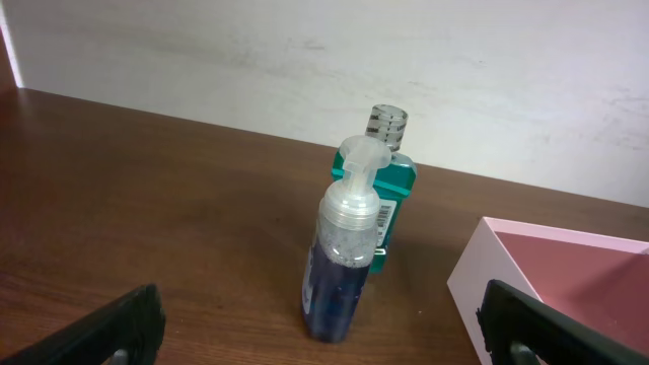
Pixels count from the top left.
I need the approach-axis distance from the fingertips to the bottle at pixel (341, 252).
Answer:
11.4 cm.
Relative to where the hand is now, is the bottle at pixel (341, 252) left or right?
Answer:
Right.
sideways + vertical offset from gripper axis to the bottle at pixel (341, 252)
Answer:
1.2 cm right, then 7.2 cm down.
